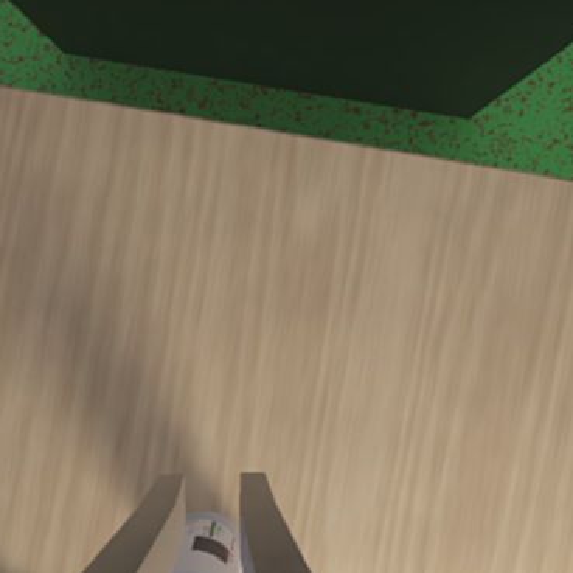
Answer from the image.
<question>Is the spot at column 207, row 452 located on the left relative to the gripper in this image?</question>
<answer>yes</answer>
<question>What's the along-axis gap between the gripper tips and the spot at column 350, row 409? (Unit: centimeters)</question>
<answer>It's 26.7 centimeters.</answer>
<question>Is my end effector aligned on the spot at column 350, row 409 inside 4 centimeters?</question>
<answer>no</answer>
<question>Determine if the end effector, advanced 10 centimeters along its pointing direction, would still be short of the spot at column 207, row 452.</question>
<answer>yes</answer>
